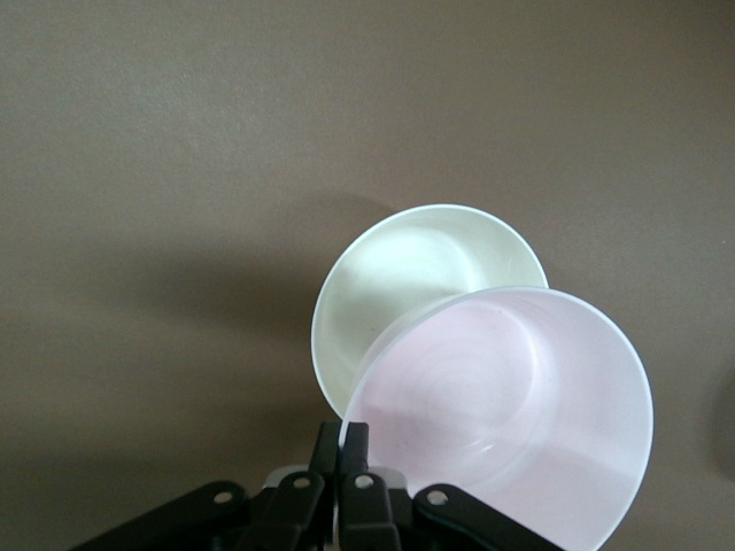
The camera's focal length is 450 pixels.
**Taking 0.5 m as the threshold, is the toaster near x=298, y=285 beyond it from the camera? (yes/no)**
This photo doesn't show any toaster.

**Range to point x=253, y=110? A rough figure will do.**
It's about 0.21 m away.

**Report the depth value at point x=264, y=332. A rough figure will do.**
It's roughly 0.23 m from the lens.

